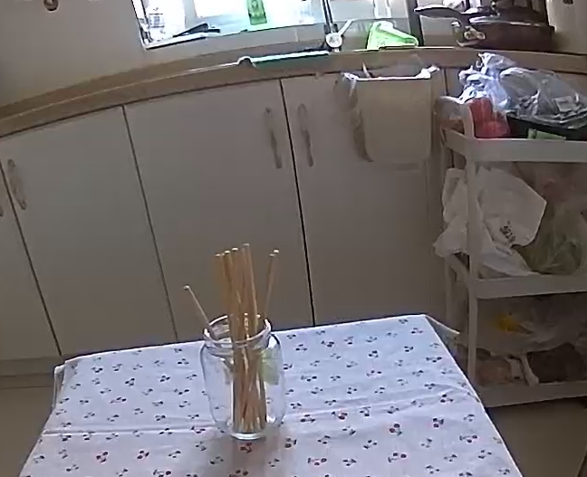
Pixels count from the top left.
| the chopsticks seen at 244,301 z distance from camera | 0.566 metres. |
| the point at 92,40/the jar seen at 242,389 closer to camera | The jar seen at 242,389. |
| the point at 295,17 observed depth | 1.759 metres. |
| the point at 427,414 → the chopsticks seen at 244,301 length | 0.232 metres. |
| nearest pick (the point at 218,153, the point at 466,2) | The point at 218,153. |
| distance from camera to the point at 138,453 | 0.550 metres. |
| camera proximity the point at 427,414 vs the point at 456,267 | The point at 427,414. |
| measured distance the point at 92,40 to the jar seen at 242,389 | 1.578 metres. |
